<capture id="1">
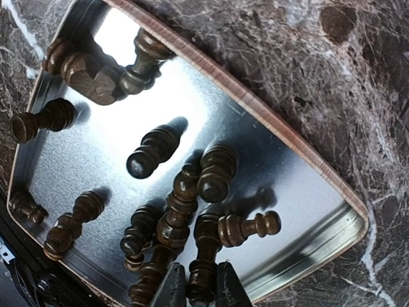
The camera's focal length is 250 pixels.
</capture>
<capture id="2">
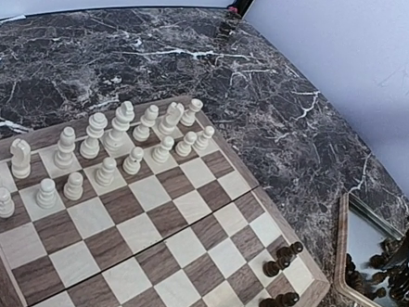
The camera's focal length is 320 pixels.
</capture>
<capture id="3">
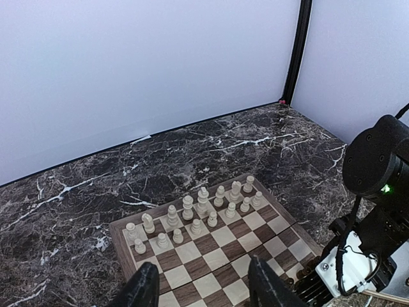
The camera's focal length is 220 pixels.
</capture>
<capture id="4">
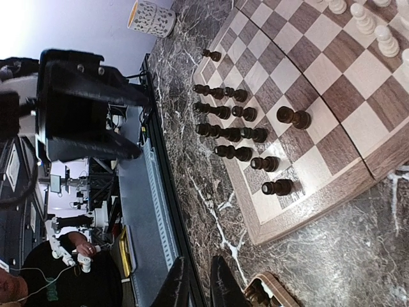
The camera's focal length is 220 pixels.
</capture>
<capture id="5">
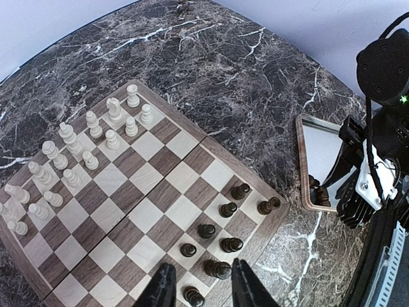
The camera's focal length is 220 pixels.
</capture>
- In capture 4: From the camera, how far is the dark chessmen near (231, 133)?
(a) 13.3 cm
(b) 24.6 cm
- b
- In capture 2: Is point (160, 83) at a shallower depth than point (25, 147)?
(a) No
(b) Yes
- a
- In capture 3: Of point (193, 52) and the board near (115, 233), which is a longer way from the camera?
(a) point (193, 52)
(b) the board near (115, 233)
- a
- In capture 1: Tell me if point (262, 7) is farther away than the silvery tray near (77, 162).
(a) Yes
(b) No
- b
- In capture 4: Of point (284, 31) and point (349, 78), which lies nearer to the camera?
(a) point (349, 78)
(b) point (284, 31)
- a
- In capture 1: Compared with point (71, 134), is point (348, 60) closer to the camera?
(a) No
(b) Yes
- b
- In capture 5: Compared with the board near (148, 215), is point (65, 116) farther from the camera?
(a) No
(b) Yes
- b
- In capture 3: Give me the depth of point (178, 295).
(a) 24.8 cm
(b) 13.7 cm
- a
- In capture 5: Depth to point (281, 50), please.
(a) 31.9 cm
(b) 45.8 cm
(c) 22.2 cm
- b
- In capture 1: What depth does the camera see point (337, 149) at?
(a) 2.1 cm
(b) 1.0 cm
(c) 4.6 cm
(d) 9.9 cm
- d
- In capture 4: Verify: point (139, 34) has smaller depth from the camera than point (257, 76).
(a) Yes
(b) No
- b
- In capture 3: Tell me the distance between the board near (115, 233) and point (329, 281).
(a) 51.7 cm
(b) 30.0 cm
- b
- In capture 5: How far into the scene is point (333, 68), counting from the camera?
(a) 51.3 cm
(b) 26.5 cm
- a
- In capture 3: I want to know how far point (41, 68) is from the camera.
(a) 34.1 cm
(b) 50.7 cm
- a
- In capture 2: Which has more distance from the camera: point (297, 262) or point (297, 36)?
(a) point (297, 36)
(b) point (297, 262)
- a
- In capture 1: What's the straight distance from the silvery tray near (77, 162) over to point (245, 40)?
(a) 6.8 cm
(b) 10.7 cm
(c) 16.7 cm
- b
